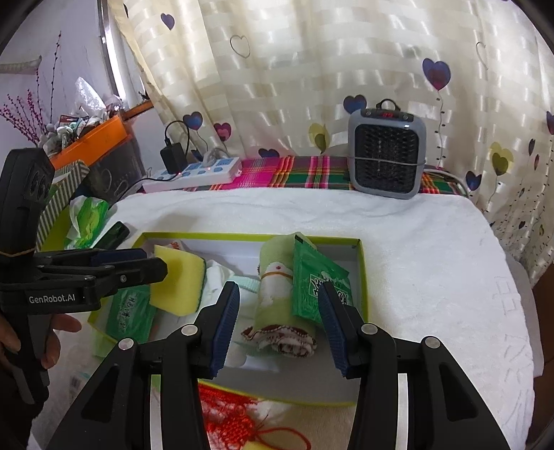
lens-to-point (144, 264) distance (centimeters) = 13.5
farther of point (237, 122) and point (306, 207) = point (237, 122)
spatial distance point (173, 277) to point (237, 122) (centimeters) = 36.9
